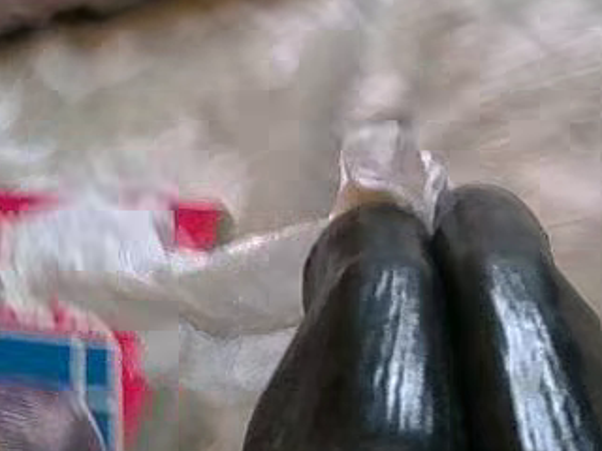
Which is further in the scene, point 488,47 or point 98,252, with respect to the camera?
point 488,47

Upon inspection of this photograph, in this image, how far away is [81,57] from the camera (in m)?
0.336

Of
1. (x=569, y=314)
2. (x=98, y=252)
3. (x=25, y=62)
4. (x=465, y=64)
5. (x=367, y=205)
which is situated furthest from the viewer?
(x=25, y=62)

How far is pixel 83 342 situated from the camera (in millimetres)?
222

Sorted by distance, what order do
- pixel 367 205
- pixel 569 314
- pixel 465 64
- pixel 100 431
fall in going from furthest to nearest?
pixel 465 64 > pixel 100 431 > pixel 367 205 > pixel 569 314

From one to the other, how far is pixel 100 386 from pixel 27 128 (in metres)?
0.140

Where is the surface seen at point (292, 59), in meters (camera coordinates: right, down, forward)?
(-0.003, -0.066, 0.306)

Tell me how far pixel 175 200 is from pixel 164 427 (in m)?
0.088

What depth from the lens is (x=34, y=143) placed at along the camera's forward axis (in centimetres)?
30.5

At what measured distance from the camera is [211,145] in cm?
28.2

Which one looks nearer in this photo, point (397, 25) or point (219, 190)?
point (219, 190)

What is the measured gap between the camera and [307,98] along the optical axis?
0.949 feet

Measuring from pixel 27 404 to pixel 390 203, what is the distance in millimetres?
149

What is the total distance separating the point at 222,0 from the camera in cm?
34.2

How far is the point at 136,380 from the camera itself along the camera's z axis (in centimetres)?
20.9

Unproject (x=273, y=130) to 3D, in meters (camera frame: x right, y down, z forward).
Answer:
(-0.009, -0.035, 0.281)

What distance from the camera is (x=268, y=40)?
318 mm

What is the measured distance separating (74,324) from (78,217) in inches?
1.83

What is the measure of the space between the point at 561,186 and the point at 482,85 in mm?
58

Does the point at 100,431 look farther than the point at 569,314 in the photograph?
Yes

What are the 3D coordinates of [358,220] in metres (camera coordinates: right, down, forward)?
(0.007, -0.001, 0.089)

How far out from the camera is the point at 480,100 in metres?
0.276

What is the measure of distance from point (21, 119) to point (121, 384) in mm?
150
